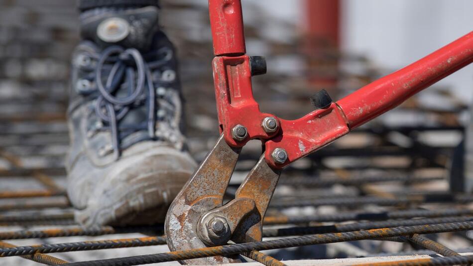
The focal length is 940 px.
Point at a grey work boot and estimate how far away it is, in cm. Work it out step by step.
Pixel: (124, 121)
Opposite edges: (124, 9), (126, 223)
Size in the image = √((126 − 124)² + (223 − 9)²) = 214 px
Real size ≈ 20.0 cm
Distance from the camera = focal length × real size ÷ size in the image = 940 × 20.0 ÷ 214 = 87.9 cm
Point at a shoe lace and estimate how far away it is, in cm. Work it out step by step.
Pixel: (129, 77)
Opposite edges: (117, 157), (128, 49)
Size in the image = √((128 − 117)² + (157 − 49)²) = 109 px
Real size ≈ 10.4 cm
Distance from the camera = focal length × real size ÷ size in the image = 940 × 10.4 ÷ 109 = 89.7 cm
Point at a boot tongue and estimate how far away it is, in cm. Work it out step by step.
Pixel: (122, 28)
Opposite edges: (80, 30), (157, 25)
Size in the image = √((157 − 80)² + (30 − 25)²) = 77 px
Real size ≈ 7.4 cm
Distance from the camera = focal length × real size ÷ size in the image = 940 × 7.4 ÷ 77 = 90.3 cm
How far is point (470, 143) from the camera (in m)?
1.034
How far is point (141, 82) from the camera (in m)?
0.889
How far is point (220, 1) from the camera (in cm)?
72.7
